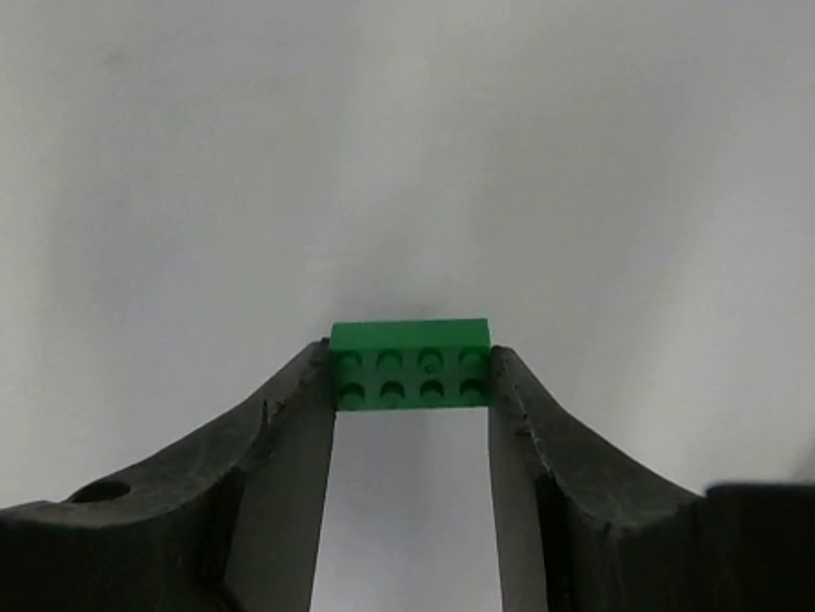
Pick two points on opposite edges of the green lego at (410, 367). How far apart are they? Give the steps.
Actual size ≈ 1.8 cm
Opposite edges: (409, 321), (412, 407)
Size in the image = √((412 − 409)² + (407 − 321)²) = 86 px
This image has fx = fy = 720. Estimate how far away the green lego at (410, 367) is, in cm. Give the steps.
Depth = focal length × actual size / size in the image = 720 × 1.8 / 86 = 15.1 cm
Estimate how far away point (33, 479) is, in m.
0.21
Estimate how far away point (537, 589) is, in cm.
6.8
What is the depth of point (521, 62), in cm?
16.4
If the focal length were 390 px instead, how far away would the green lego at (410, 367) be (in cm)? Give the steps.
Depth = focal length × actual size / size in the image = 390 × 1.8 / 86 = 8.2 cm
